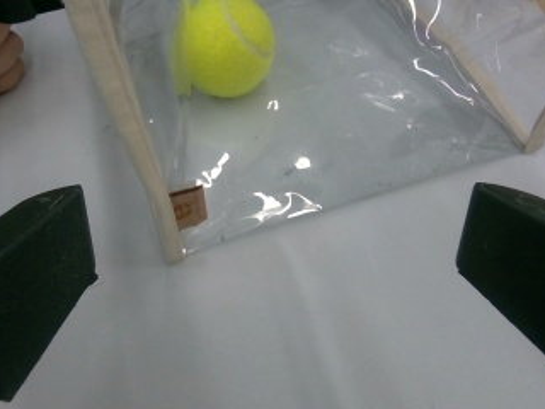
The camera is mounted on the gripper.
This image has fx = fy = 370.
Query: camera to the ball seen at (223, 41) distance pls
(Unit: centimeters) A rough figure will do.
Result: 23 cm.
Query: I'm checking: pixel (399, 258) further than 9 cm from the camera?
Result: Yes.
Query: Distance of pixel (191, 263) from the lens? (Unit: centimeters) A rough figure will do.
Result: 22 cm.
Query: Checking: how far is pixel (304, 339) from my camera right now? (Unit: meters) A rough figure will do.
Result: 0.20 m.
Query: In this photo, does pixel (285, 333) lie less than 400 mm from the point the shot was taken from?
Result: Yes.
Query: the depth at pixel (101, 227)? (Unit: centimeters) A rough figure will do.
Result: 23 cm.
